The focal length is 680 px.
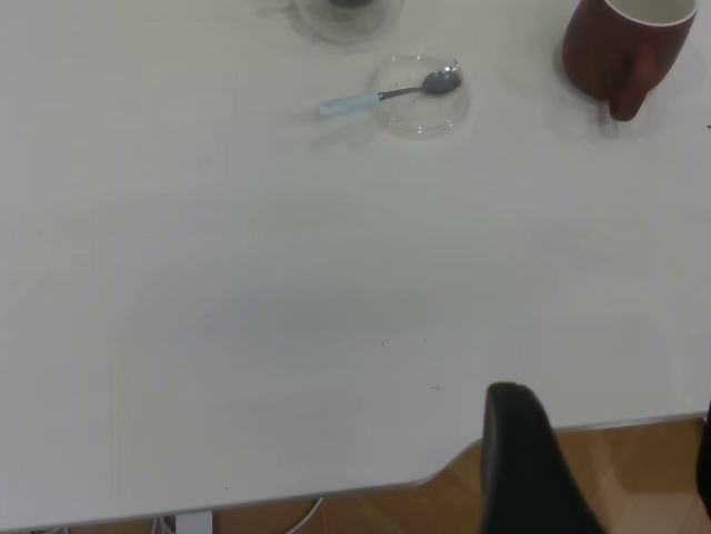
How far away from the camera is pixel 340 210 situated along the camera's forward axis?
527 millimetres

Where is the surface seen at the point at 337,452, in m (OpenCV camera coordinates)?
(-0.017, 0.117, 0.450)

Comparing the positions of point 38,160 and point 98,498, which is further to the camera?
point 38,160

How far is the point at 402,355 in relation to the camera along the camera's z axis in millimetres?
480

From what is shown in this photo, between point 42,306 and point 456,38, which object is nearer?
point 42,306

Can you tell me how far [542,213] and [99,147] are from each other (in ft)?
1.16

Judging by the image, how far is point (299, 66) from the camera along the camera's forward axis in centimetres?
58.5

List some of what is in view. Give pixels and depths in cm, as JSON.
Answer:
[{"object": "spoon", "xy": [382, 97], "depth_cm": 57.2}]

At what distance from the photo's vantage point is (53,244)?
19.84 inches

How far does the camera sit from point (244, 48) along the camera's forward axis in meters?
0.59

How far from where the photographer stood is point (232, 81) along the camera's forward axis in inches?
22.63

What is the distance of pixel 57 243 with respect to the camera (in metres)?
0.51

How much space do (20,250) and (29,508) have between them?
184 mm

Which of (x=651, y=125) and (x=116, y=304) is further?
(x=651, y=125)

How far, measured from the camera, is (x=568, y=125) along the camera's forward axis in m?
0.57

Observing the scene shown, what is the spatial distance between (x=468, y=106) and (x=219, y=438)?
0.33 metres

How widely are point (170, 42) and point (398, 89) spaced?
0.20 meters

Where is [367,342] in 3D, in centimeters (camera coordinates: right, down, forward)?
(0.3, 4.8, 48.3)
